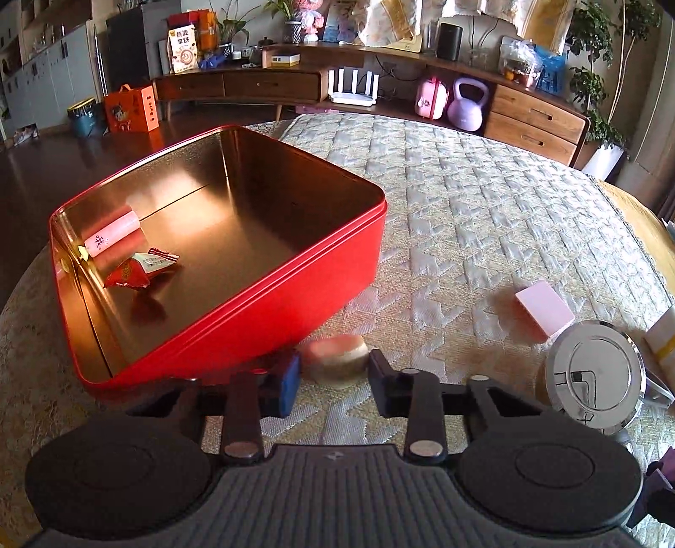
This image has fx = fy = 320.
Which has the lower depth value, pixel (491,89) or pixel (409,77)?
(A) pixel (409,77)
(B) pixel (491,89)
-> (B) pixel (491,89)
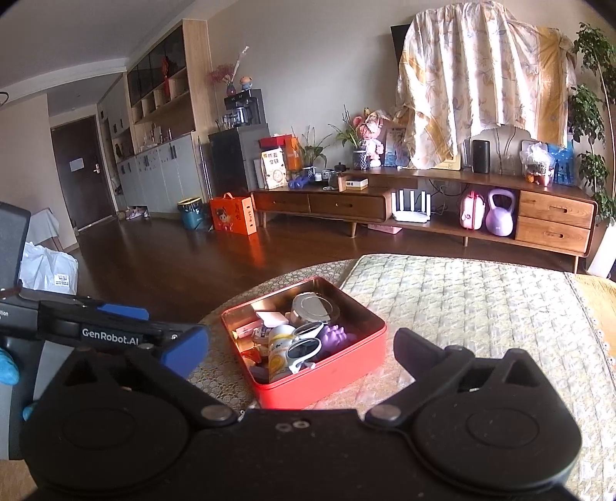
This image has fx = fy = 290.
Which has the lower depth value, pixel (106,254) or pixel (245,258)?
(A) pixel (245,258)
(B) pixel (106,254)
-> (A) pixel (245,258)
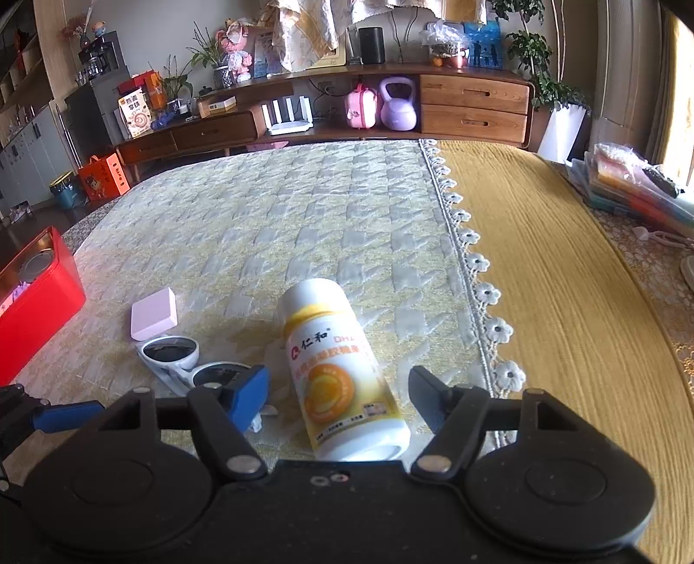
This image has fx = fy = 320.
Which has the lower depth value, pixel (384,304) or pixel (389,406)?
(A) pixel (384,304)
(B) pixel (389,406)
-> (B) pixel (389,406)
